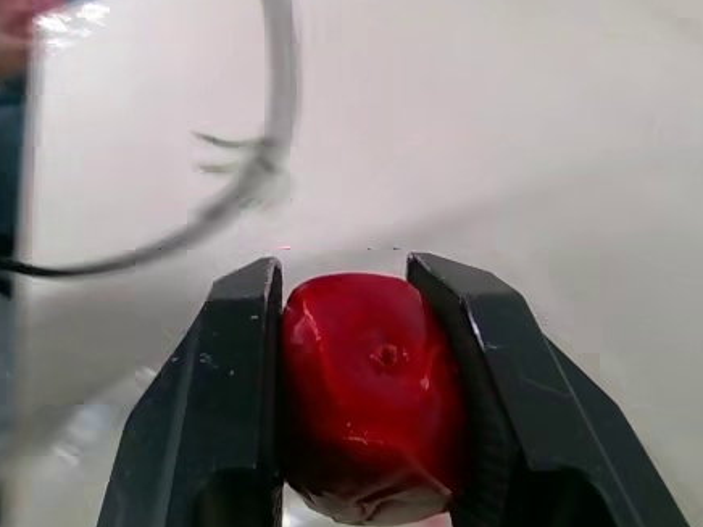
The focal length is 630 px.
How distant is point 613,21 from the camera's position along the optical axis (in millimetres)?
375

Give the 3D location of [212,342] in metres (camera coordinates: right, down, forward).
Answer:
(-0.015, 0.009, 0.069)

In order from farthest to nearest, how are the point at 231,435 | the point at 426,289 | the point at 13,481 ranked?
the point at 13,481 → the point at 426,289 → the point at 231,435

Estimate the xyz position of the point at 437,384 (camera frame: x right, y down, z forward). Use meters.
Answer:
(0.009, 0.013, 0.072)

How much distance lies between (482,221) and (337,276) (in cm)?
22.5

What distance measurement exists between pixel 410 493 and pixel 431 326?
19 millimetres

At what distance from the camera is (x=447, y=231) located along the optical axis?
0.30m

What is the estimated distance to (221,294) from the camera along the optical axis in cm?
7.9

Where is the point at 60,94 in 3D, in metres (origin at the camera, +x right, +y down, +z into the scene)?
(-0.230, -0.133, 0.472)

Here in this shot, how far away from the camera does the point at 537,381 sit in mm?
67

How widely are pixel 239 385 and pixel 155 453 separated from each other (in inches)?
0.40

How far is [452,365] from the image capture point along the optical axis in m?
0.07

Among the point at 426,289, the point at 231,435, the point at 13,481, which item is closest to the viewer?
the point at 231,435

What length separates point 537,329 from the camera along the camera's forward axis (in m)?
0.07

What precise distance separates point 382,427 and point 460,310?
1.8cm

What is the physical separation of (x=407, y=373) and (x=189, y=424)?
24mm

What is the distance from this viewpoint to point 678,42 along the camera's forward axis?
0.35 meters

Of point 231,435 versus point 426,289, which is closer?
point 231,435

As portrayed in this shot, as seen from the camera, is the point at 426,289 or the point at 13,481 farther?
the point at 13,481

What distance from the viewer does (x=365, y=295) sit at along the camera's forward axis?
0.08 m

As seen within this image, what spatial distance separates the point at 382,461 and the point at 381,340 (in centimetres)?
1.4

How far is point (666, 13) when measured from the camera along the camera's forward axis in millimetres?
370
